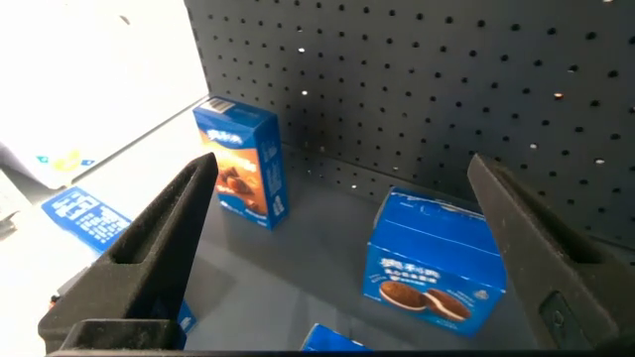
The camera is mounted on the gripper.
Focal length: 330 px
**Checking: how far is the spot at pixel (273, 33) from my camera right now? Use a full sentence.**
The spot at pixel (273, 33) sits 367 millimeters from the camera.

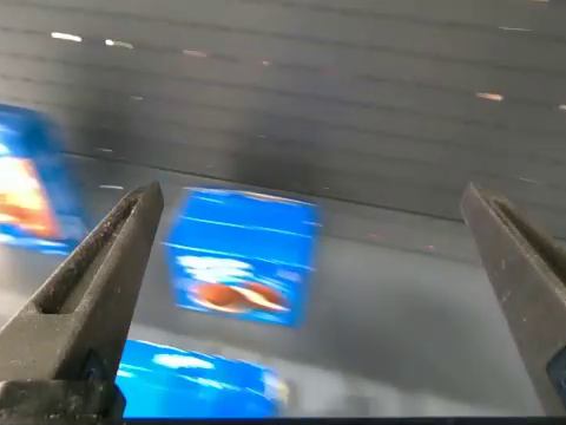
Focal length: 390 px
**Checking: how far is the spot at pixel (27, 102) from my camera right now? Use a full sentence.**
The spot at pixel (27, 102) sits 417 millimeters from the camera.

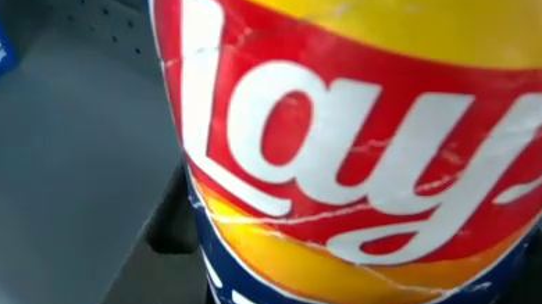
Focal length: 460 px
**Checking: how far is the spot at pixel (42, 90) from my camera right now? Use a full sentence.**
The spot at pixel (42, 90) sits 361 millimeters from the camera.

